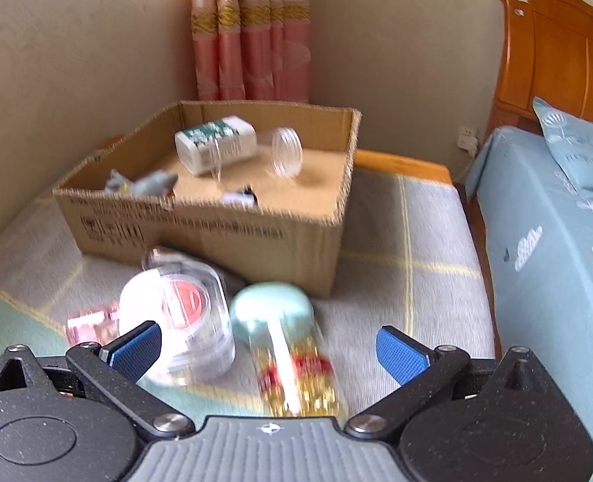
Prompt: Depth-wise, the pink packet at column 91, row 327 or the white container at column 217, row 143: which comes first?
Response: pink packet

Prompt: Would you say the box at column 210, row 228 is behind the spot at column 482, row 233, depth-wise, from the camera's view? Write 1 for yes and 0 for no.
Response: 0

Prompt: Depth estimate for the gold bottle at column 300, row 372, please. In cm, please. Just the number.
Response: 16.8

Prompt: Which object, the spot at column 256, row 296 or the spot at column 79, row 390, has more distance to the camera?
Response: spot at column 256, row 296

